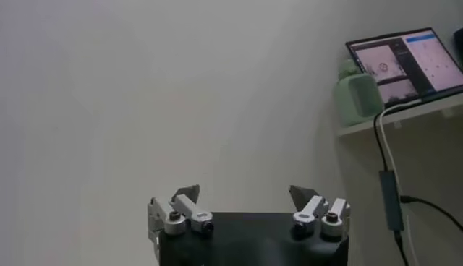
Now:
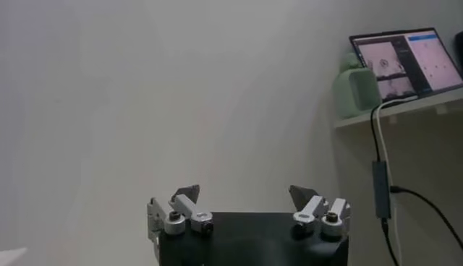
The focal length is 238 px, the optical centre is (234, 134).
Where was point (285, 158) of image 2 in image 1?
[288, 171]
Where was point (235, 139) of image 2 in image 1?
[236, 154]
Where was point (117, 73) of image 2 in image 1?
[113, 95]
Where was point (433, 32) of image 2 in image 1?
[431, 31]
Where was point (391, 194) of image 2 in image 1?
[401, 204]
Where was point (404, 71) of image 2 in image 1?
[404, 74]
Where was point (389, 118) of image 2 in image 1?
[394, 123]
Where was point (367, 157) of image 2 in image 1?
[374, 165]
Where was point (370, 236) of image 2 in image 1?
[383, 248]
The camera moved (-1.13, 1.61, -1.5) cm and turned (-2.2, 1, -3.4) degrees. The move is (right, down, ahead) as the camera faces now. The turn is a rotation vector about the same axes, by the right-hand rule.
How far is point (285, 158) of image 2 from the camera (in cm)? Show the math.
In image 1: (288, 171)
Lens distortion: small
Without the rotation = (288, 171) rotated by (2.2, -1, 3.4) degrees = (281, 165)
Disparity in y = 165 - 158 = 7 px, too small to triangulate
Estimated depth ≈ 66.1 cm
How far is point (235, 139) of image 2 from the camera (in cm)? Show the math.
In image 1: (236, 154)
Lens distortion: small
Without the rotation = (236, 154) rotated by (2.2, -1, 3.4) degrees = (231, 145)
Disparity in y = 145 - 139 = 6 px, too small to triangulate
Estimated depth ≈ 63.8 cm
